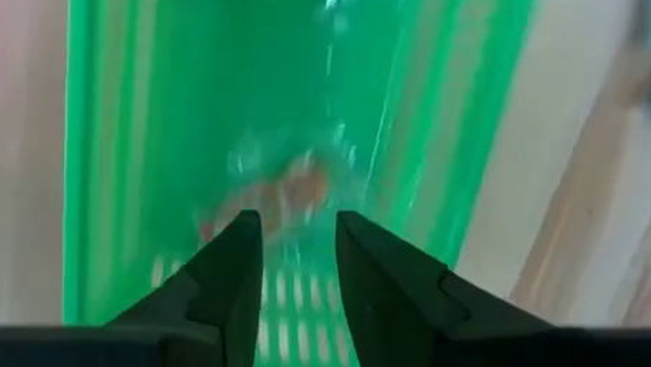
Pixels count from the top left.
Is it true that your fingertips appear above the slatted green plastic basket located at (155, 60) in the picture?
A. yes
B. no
B.
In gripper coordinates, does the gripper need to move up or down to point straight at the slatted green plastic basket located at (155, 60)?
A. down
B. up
B.
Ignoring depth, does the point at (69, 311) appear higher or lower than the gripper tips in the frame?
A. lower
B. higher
A.
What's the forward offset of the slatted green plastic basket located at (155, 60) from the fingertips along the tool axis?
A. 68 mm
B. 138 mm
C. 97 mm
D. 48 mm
A.
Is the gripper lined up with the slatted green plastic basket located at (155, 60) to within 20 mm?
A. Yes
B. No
B.
